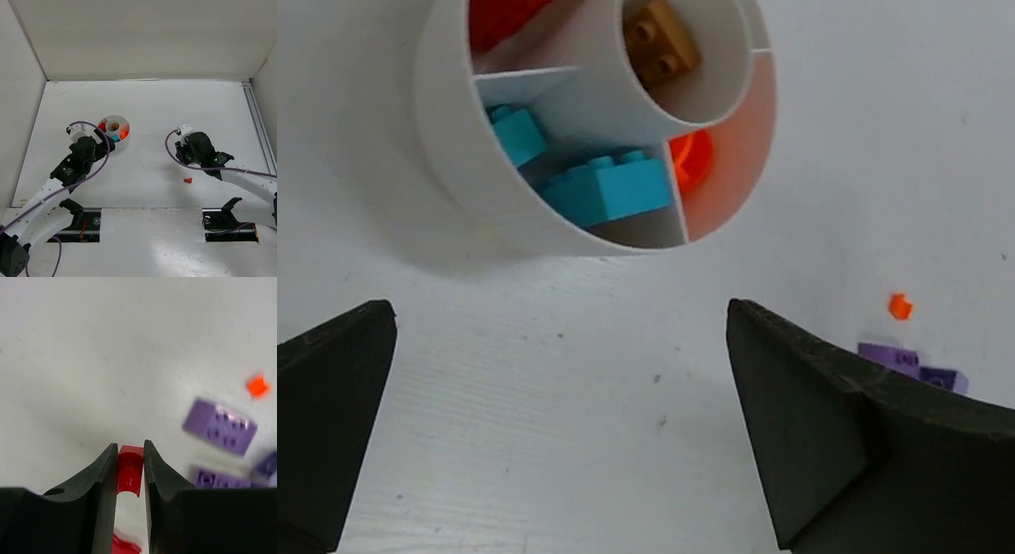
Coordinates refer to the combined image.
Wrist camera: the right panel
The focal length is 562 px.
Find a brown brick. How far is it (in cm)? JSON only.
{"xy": [660, 36], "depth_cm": 22.1}
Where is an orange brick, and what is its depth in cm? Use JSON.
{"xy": [689, 161], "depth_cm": 26.4}
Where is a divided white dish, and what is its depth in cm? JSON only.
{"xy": [461, 143], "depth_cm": 20.1}
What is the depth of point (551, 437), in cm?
29.2
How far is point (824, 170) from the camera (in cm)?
41.7
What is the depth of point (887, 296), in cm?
45.2
